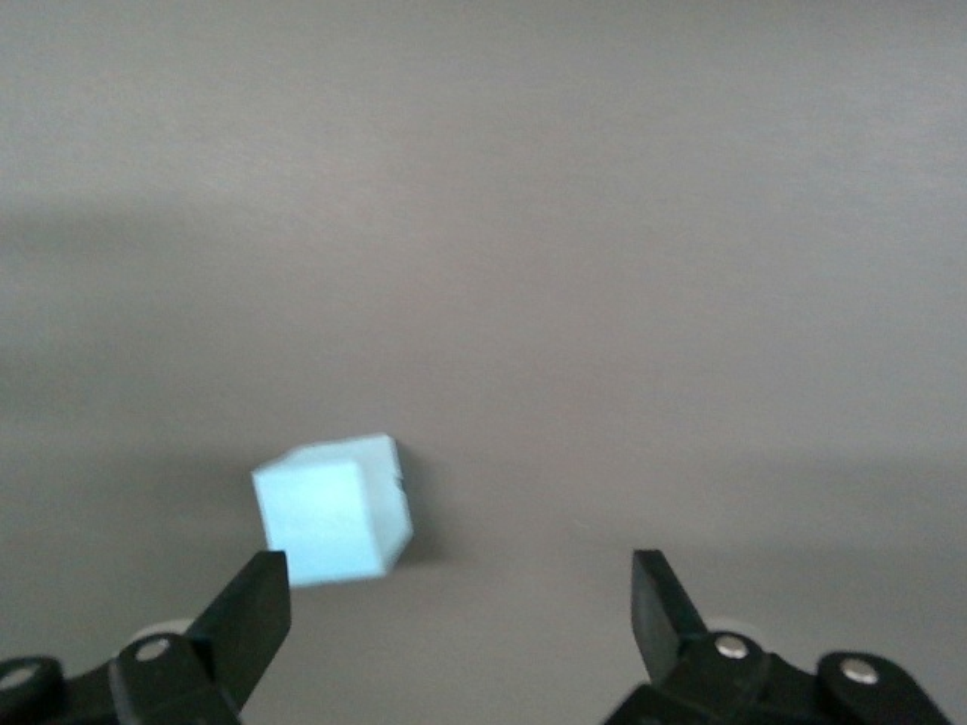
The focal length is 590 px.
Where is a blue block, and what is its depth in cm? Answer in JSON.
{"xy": [330, 497], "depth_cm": 29.5}
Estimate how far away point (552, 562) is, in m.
0.355
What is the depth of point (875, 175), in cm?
31.5
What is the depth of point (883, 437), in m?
0.329
